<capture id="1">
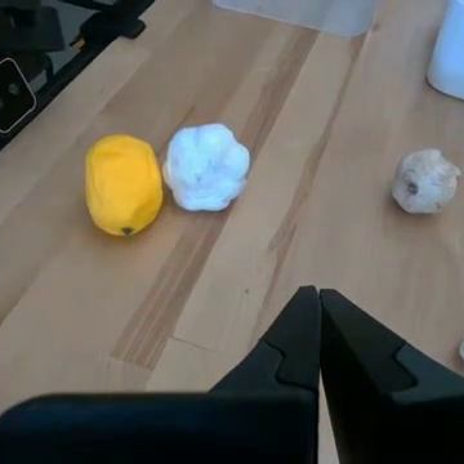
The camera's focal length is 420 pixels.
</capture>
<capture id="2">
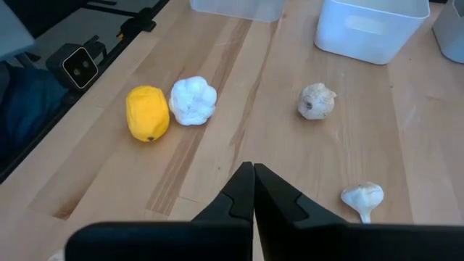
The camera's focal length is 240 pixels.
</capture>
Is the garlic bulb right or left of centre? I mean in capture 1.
right
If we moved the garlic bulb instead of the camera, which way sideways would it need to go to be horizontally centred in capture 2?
left
